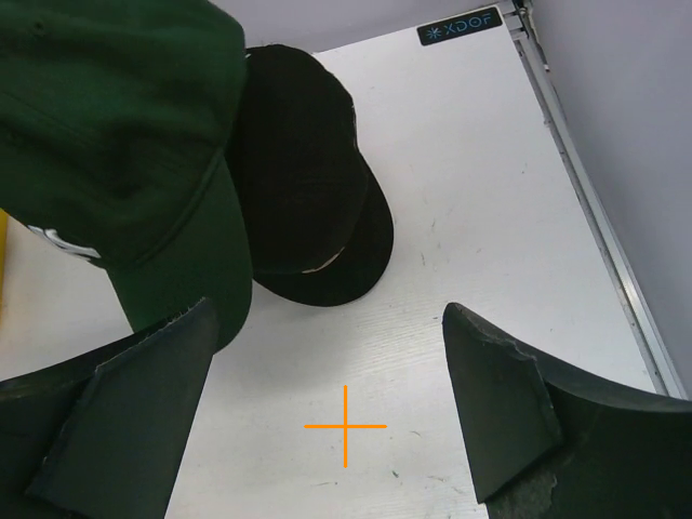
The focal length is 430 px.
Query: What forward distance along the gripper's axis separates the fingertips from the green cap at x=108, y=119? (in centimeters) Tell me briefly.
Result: Something like 10.0 cm.
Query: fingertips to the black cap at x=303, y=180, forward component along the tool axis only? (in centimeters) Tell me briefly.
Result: Still 15.7 cm.
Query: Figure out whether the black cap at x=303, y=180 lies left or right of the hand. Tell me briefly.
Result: Left for the black cap at x=303, y=180.
